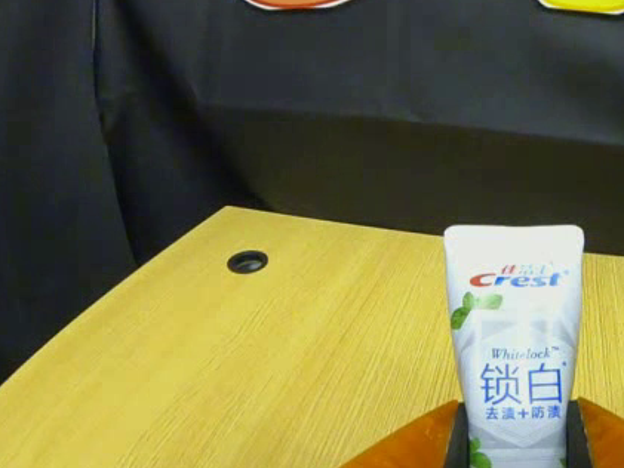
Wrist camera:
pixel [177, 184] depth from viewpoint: 736 millimetres
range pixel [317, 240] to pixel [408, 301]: 170 millimetres
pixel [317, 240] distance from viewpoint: 595 millimetres
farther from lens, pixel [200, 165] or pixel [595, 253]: pixel [200, 165]
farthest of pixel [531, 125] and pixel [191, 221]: pixel [191, 221]
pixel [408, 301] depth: 467 millimetres
